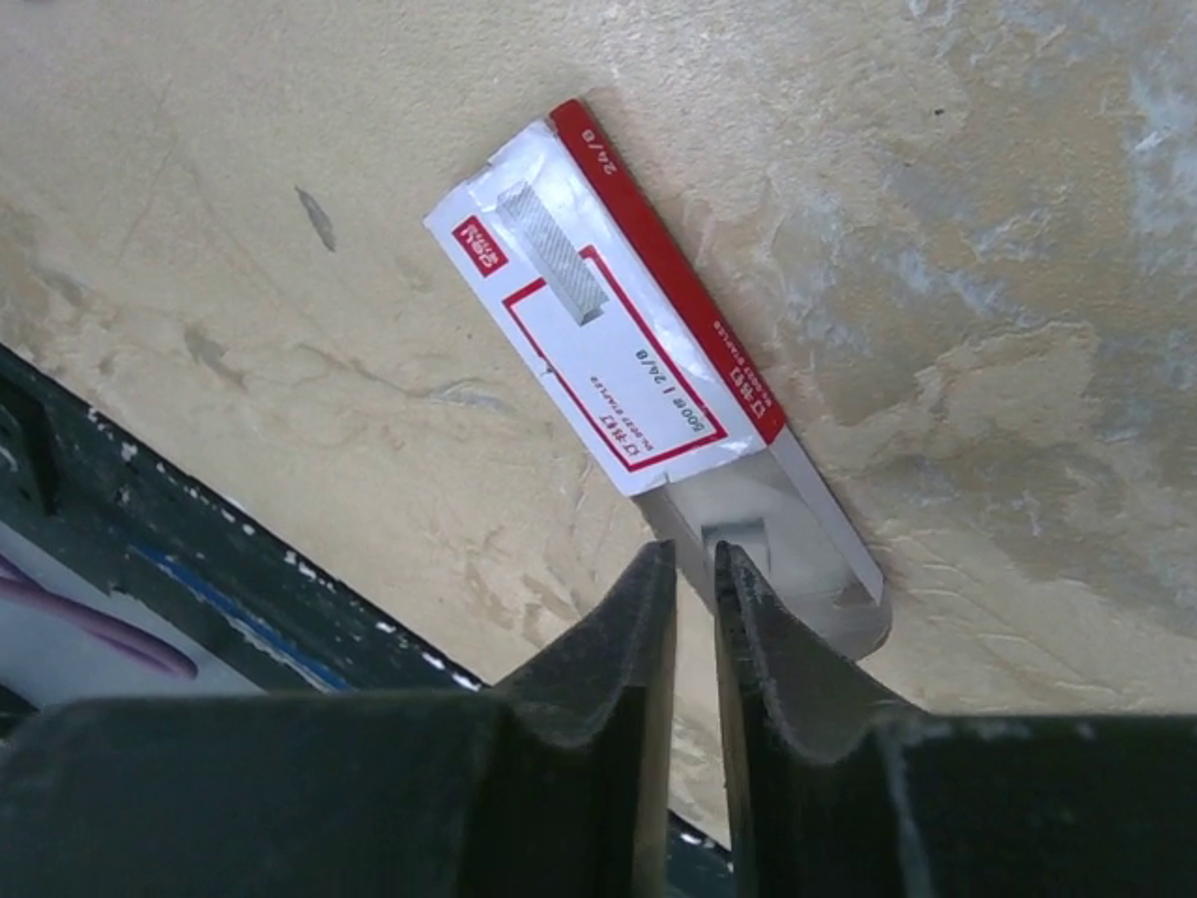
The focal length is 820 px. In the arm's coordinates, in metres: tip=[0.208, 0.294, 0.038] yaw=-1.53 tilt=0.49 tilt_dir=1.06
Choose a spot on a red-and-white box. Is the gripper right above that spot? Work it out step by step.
Red-and-white box: at (550, 234)
Where the gripper would land: (749, 518)
Error right in the picture ≈ -0.032 m
Error up in the picture ≈ 0.060 m
Picture right, in the arm's axes = (cos(yaw), sin(yaw)) = (cos(-1.53), sin(-1.53)) = (0.041, -0.999)
Picture up, in the arm's axes = (-sin(yaw), cos(yaw)) = (0.999, 0.041)
Move = error right · picture right + error up · picture up = -0.032 · (0.041, -0.999) + 0.060 · (0.999, 0.041) = (0.059, 0.034) m
Goal = tip + move = (0.208, 0.294) + (0.059, 0.034) = (0.267, 0.328) m
Length of the move = √(0.059² + 0.034²) = 0.068 m
Lined up (within 0.02 m)? 0.068 ≥ 0.02, so no
